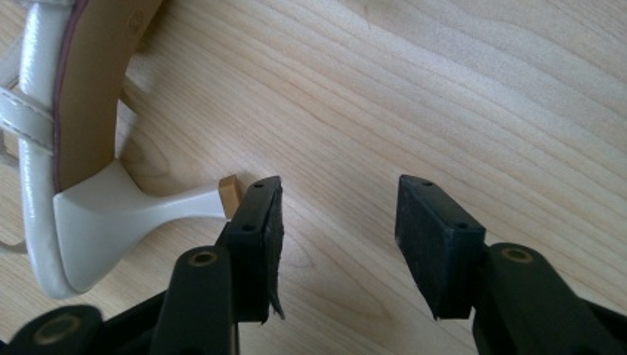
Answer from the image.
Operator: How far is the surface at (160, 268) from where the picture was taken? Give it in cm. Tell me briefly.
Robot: The surface at (160, 268) appears at a camera distance of 14.9 cm.
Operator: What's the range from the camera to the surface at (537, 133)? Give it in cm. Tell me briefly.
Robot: Measured from the camera, the surface at (537, 133) is 12.9 cm away.
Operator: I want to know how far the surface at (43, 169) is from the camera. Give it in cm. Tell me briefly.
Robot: Seen from the camera, the surface at (43, 169) lies at a depth of 9.5 cm.
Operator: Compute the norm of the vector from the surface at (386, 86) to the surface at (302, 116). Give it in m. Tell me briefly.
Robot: Going straight from the surface at (386, 86) to the surface at (302, 116) covers 0.037 m.
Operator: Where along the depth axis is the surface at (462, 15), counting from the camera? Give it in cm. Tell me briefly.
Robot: The surface at (462, 15) appears at a camera distance of 12.8 cm.
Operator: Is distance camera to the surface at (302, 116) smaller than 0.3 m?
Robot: Yes.
